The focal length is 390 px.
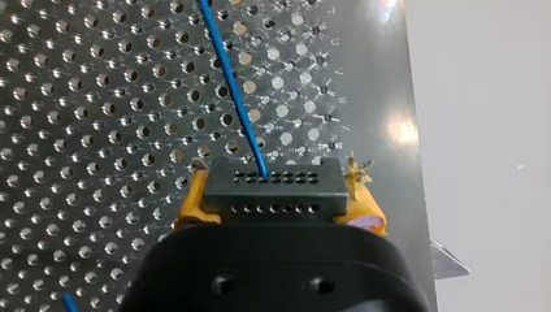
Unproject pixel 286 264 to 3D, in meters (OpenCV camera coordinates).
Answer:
(0.002, 0.019, 0.078)

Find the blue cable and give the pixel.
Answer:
(235, 98)

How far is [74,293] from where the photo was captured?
31.1cm

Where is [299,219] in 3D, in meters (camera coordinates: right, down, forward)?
(0.007, 0.016, 0.116)

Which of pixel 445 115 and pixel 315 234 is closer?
pixel 315 234

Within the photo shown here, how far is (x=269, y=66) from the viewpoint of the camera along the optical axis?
281mm

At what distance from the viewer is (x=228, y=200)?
11.5 cm

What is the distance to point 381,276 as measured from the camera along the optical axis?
7.6 cm

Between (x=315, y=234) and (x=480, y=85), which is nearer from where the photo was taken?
(x=315, y=234)

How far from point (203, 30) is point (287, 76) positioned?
0.222 feet

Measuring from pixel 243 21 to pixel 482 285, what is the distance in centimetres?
27.6

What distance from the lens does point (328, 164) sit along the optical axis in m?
0.128

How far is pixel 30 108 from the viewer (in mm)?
283

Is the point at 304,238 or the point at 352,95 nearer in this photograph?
the point at 304,238

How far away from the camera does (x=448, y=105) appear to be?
0.298m

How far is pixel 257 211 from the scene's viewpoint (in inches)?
4.58

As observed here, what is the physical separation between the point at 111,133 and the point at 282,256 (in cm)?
24.4

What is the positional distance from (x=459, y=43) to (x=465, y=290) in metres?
0.193

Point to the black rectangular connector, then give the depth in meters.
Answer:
[273,189], 0.116 meters
